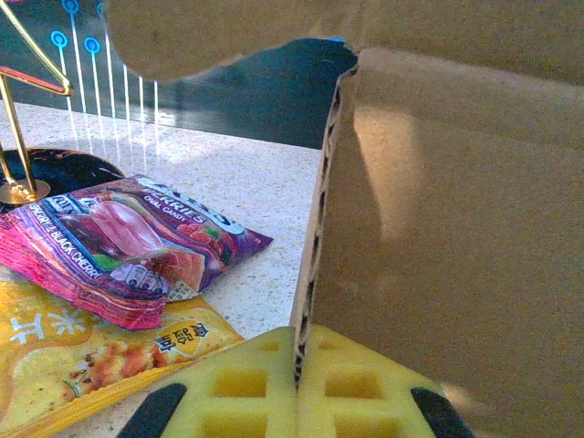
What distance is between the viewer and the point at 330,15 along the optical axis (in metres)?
0.07

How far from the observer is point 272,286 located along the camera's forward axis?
0.28 metres

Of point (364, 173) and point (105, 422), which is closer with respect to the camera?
point (364, 173)

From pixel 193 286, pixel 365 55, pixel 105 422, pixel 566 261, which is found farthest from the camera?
pixel 193 286

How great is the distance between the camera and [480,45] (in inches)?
2.67

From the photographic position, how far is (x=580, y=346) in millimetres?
114

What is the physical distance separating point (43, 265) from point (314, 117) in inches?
14.54

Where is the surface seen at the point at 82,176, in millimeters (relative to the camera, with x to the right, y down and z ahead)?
(-186, -37, 313)

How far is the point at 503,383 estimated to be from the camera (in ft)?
0.44

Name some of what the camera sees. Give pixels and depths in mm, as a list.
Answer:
- purple snack packet (128,242): 213 mm

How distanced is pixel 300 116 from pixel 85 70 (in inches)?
10.80

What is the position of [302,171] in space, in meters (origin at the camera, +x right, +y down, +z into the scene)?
(0.013, -0.059, 0.442)

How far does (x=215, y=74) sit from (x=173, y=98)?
0.06 meters

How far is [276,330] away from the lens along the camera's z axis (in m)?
0.09

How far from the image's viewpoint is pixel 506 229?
0.09 metres

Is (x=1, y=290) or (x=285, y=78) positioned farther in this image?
(x=285, y=78)

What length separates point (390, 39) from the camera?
69 mm

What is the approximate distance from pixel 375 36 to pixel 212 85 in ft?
1.38
